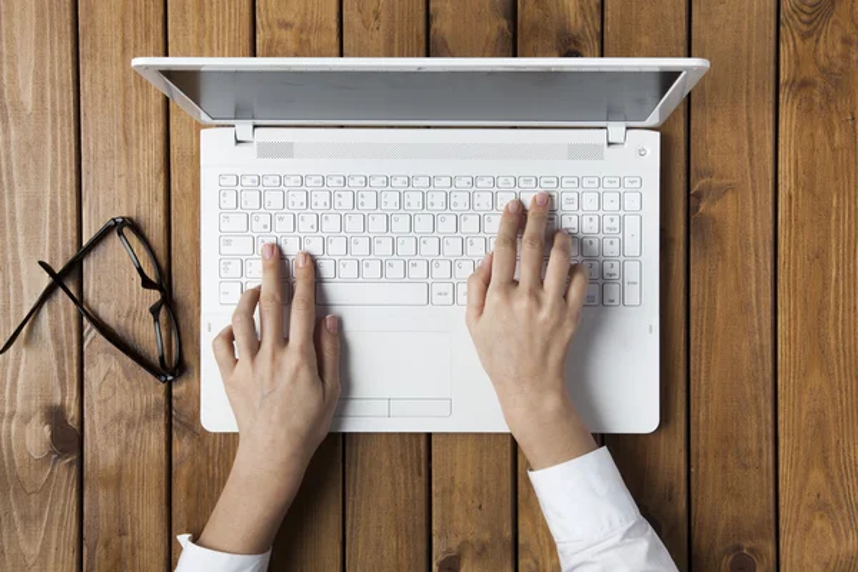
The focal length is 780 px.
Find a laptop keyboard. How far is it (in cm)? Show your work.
Position in the image: (419, 233)
Endpoints: (219, 233), (639, 230)
Size in pixels = sqrt((639 - 219)^2 + (233 - 230)^2) = 420 px
Real size ≈ 32.9 cm
Depth = focal length * real size / size in pixels = 780 * 32.9 / 420 = 61.1 cm
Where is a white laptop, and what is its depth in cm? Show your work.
Position in the image: (434, 216)
Endpoints: (202, 178), (657, 250)
Size in pixels = sqrt((657 - 202)^2 + (250 - 178)^2) = 461 px
Real size ≈ 36.0 cm
Depth = focal length * real size / size in pixels = 780 * 36.0 / 461 = 60.9 cm
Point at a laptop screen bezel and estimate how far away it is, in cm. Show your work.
Position in the image: (432, 66)
Endpoints: (132, 66), (689, 87)
Size in pixels = sqrt((689 - 132)^2 + (87 - 66)^2) = 557 px
Real size ≈ 37.8 cm
Depth = focal length * real size / size in pixels = 780 * 37.8 / 557 = 52.9 cm
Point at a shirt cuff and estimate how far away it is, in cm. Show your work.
Position in the image: (584, 498)
Endpoints: (534, 488), (639, 512)
Size in pixels = sqrt((639 - 534)^2 + (512 - 488)^2) = 108 px
Real size ≈ 8.1 cm
Depth = focal length * real size / size in pixels = 780 * 8.1 / 108 = 58.5 cm
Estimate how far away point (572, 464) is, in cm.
58.8
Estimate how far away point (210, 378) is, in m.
0.617
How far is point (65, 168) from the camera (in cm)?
64.2
